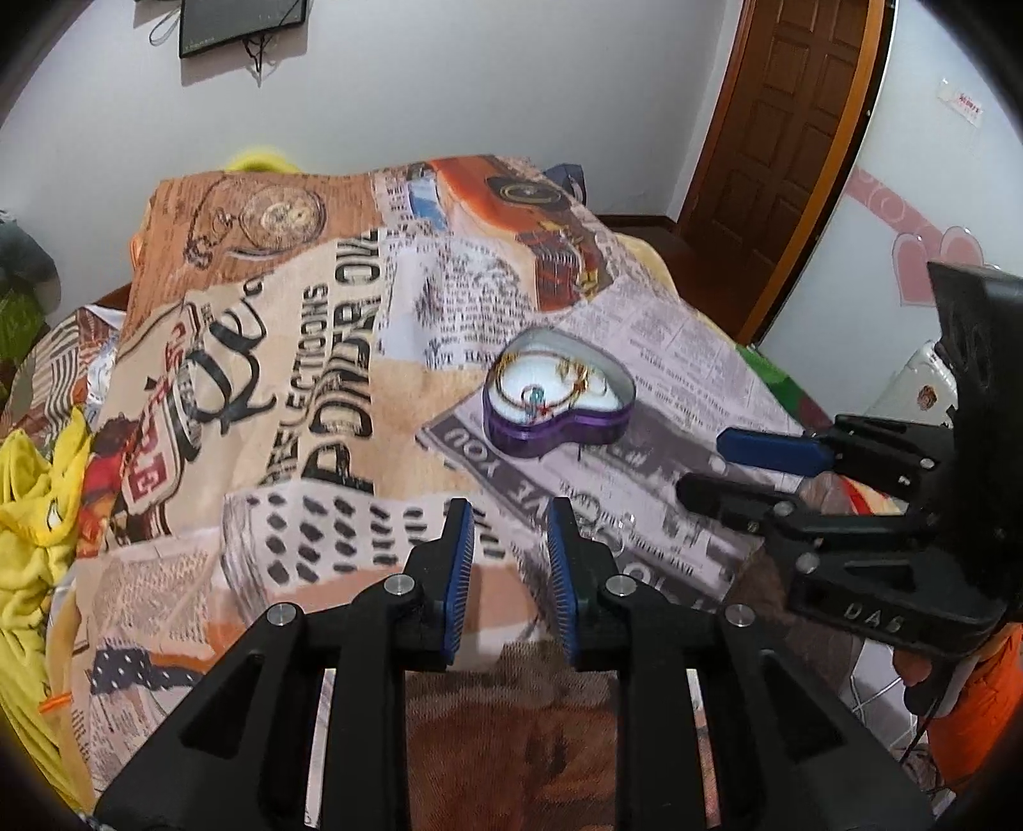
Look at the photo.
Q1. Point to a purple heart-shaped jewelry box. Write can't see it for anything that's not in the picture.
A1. (557,401)

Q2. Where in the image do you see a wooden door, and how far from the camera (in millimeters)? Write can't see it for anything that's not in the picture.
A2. (788,128), 1103 mm

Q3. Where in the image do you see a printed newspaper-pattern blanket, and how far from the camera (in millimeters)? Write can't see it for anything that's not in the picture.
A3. (306,357), 266 mm

